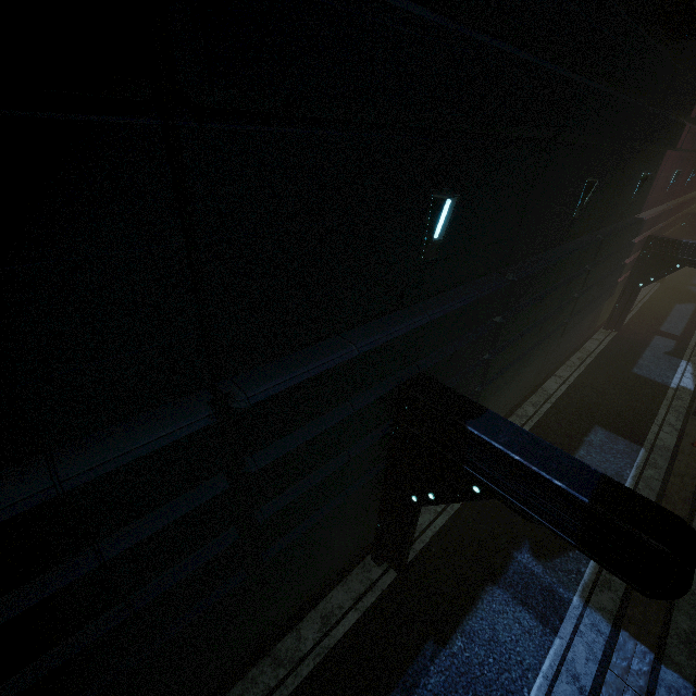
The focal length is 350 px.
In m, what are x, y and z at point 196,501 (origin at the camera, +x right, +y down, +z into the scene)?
(-1.53, 1.55, 3.50)

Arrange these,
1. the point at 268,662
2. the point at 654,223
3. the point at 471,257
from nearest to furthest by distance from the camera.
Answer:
1. the point at 471,257
2. the point at 268,662
3. the point at 654,223

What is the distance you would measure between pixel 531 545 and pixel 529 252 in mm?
6842

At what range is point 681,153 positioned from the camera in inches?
571

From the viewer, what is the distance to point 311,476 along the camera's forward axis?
193 inches

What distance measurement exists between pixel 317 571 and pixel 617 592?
659cm

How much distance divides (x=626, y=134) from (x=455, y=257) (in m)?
6.34

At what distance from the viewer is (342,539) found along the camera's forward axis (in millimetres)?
6926

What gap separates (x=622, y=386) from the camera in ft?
46.5

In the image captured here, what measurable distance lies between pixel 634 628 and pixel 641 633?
112 millimetres

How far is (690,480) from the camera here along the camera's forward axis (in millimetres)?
10234

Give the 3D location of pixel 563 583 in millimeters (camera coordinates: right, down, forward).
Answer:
(4747, 5177, 7652)

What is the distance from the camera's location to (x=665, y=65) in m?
7.73

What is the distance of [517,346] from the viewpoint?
8.95 meters

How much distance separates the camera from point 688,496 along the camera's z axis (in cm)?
974

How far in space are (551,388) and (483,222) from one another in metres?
10.8

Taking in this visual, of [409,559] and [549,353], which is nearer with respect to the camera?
[409,559]

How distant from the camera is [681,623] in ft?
23.4

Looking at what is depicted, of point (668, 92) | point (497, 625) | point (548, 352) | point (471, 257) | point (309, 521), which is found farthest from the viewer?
point (548, 352)

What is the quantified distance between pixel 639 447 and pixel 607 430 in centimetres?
96

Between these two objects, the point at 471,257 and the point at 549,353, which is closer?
the point at 471,257

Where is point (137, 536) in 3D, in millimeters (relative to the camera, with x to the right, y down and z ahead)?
(-1922, 1723, 3178)

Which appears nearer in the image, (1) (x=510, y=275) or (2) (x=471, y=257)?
(2) (x=471, y=257)
